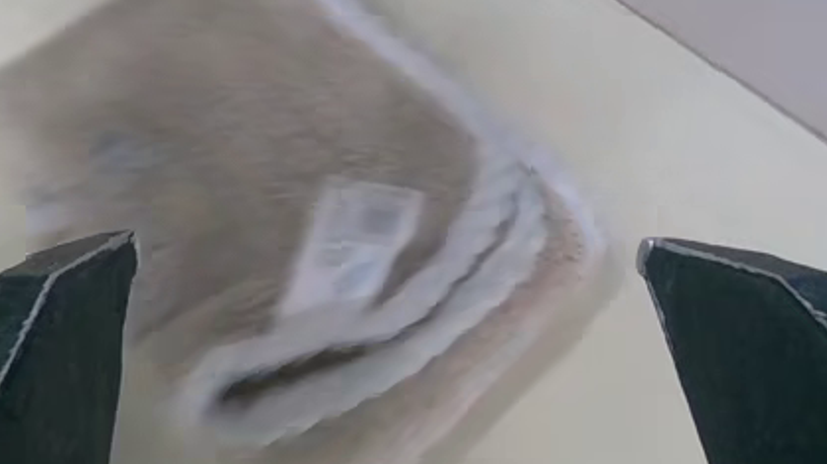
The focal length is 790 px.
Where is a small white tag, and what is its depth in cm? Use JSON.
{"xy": [362, 232], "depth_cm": 21.8}
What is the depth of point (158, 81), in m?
0.24
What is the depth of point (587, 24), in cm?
26.9
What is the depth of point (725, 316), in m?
0.08
